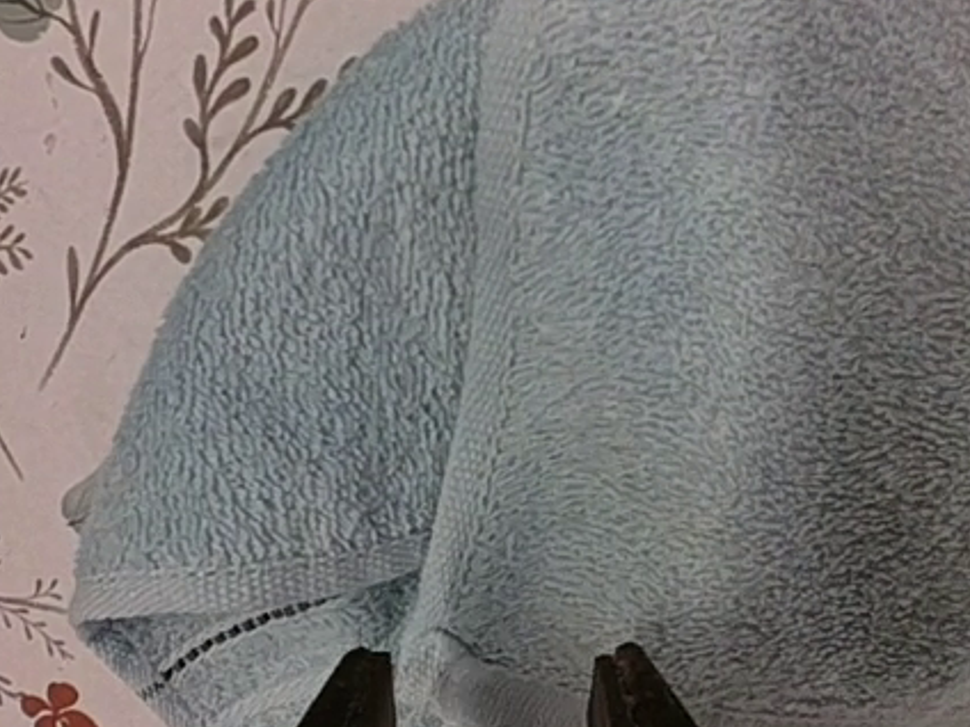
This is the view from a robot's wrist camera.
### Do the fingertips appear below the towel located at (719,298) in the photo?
Yes.

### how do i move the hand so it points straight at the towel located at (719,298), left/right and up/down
Translate 3.2cm right and 4.0cm up.

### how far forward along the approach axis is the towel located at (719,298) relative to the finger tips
Something like 3.1cm.

